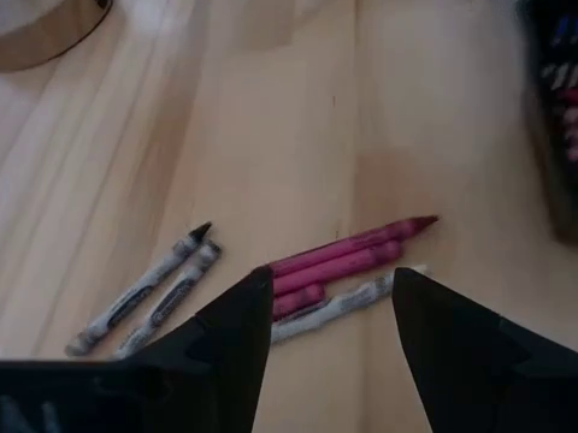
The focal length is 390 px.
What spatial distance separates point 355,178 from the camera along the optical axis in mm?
208

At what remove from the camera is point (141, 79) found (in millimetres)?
300

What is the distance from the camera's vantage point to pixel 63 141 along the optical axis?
0.934ft

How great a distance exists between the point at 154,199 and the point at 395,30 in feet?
0.63

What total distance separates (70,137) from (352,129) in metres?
0.20

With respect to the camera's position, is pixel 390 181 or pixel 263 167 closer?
pixel 390 181

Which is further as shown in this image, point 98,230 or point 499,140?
point 98,230

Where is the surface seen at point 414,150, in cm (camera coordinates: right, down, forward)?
(6.8, -3.5, 20.7)

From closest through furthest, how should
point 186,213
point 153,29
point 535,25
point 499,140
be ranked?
point 535,25
point 499,140
point 186,213
point 153,29

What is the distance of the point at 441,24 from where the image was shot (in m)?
0.25

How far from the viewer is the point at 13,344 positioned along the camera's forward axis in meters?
0.21

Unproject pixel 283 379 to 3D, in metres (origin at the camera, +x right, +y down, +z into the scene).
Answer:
(-0.002, 0.069, 0.165)

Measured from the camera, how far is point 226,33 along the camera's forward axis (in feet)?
1.00

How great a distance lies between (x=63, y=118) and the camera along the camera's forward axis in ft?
0.98

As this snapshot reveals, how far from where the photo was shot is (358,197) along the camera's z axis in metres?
0.20

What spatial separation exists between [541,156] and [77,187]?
0.26 m

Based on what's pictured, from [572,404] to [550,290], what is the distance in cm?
13.4
